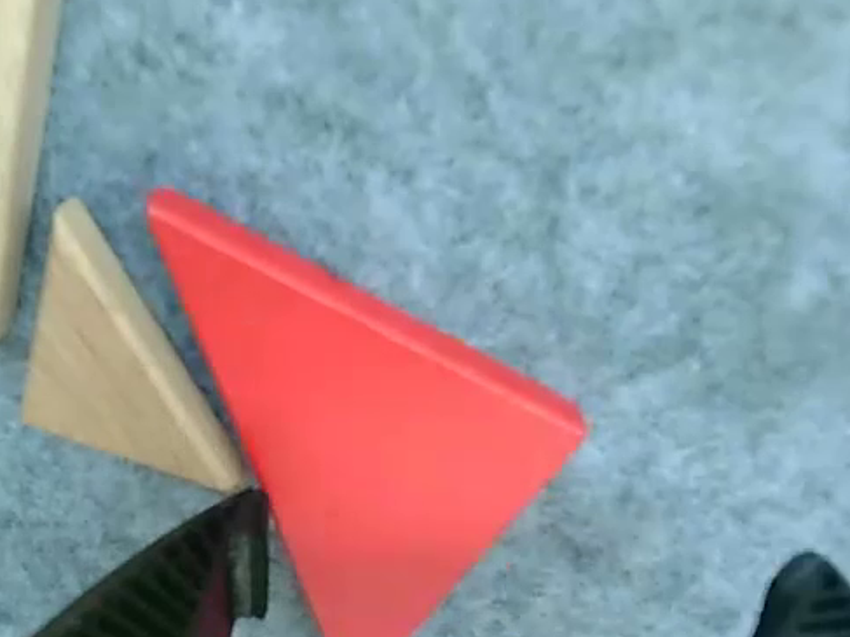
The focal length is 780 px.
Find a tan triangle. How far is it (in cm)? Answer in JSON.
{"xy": [114, 377], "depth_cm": 11.0}
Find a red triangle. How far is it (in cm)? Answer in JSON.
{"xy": [377, 454], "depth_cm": 11.2}
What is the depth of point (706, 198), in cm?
10.2
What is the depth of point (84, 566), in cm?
14.2
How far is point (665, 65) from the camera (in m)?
0.095
